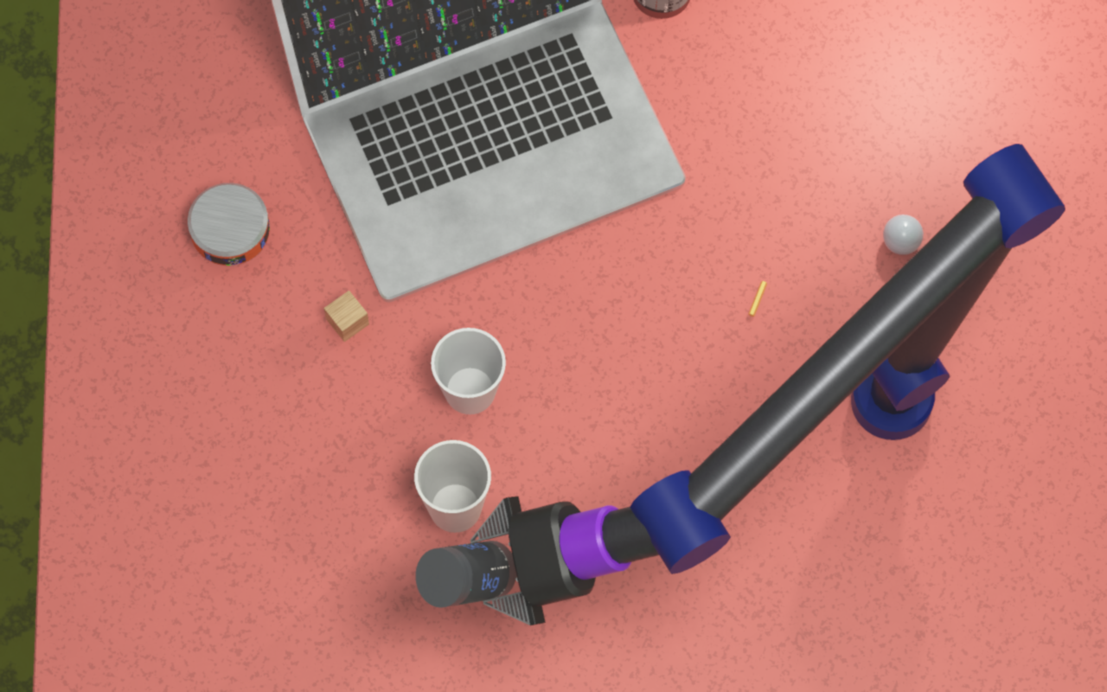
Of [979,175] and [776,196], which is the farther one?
[776,196]

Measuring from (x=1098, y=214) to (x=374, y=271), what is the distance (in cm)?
77.9

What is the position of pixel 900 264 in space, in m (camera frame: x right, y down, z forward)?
(0.371, -0.087, 3.211)

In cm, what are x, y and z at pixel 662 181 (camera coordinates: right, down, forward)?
(11.8, -17.7, 323.1)

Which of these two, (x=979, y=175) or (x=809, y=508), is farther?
(x=809, y=508)

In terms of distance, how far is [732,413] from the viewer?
3152 millimetres

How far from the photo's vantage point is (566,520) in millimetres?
2782

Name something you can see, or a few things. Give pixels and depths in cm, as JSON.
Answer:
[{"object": "can", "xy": [228, 224], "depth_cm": 318.6}, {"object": "cup", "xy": [469, 368], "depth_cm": 316.3}]

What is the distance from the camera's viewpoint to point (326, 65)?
10.512 ft

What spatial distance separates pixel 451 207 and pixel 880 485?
21.48 inches

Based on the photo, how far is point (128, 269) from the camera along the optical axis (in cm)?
320.5

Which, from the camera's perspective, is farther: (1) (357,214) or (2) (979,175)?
(1) (357,214)

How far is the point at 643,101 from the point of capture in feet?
10.706

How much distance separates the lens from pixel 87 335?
3179 millimetres

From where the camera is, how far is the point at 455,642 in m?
3.065

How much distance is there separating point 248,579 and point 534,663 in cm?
30.7

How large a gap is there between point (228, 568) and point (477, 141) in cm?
53.8

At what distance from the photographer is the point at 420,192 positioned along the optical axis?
3.223m
